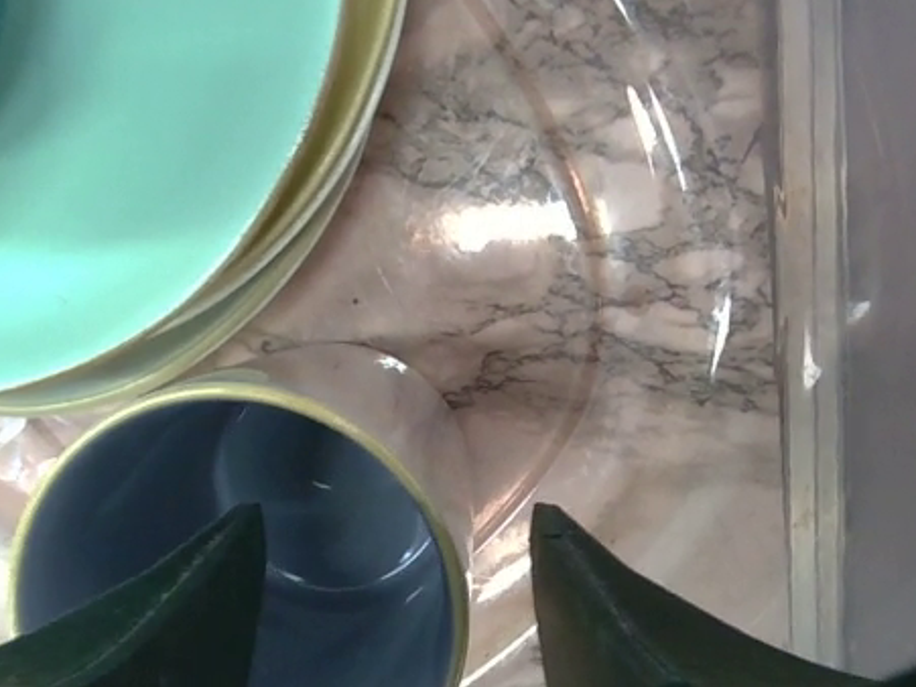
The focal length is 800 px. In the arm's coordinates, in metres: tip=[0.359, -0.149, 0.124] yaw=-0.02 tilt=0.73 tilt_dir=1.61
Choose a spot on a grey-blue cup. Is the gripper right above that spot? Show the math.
Grey-blue cup: at (315, 450)
Where the gripper would land: (422, 446)
Offset right in the image ~ -0.035 m
Offset up in the image ~ -0.006 m
Image right, in the arm's axes = (cos(yaw), sin(yaw)) = (cos(-0.02), sin(-0.02)) = (1.000, -0.020)
Image up, in the arm's axes = (-sin(yaw), cos(yaw)) = (0.020, 1.000)
Move = offset right * image right + offset up * image up = -0.035 * (1.000, -0.020) + (-0.006) * (0.020, 1.000) = (-0.035, -0.005) m
Goal = tip + move = (0.359, -0.149) + (-0.035, -0.005) = (0.324, -0.154) m
Distance to move = sqrt((-0.035)**2 + (-0.005)**2) = 0.035 m
Lined up (within 0.02 m)? 0.035 >= 0.02, so no
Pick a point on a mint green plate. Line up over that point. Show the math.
Mint green plate: at (126, 151)
Where the gripper would land: (422, 446)
Offset right in the image ~ -0.062 m
Offset up in the image ~ 0.075 m
Image right, in the arm's axes = (cos(yaw), sin(yaw)) = (cos(-0.02), sin(-0.02)) = (1.000, -0.020)
Image up, in the arm's axes = (-sin(yaw), cos(yaw)) = (0.020, 1.000)
Move = offset right * image right + offset up * image up = -0.062 * (1.000, -0.020) + 0.075 * (0.020, 1.000) = (-0.060, 0.076) m
Goal = tip + move = (0.359, -0.149) + (-0.060, 0.076) = (0.299, -0.073) m
Distance to move = sqrt((-0.060)**2 + 0.076**2) = 0.097 m
Lined up before the move (within 0.02 m)? 0.097 >= 0.02, so no
